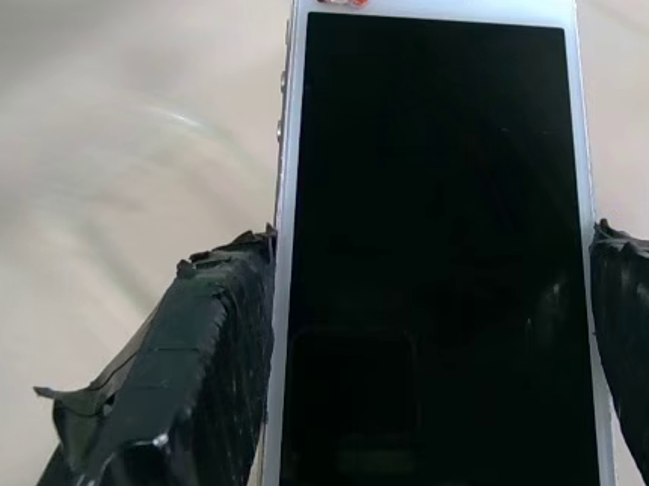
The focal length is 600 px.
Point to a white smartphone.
(436, 257)
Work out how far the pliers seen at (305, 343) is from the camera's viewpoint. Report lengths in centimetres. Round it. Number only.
No pliers in view
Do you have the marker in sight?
Nope
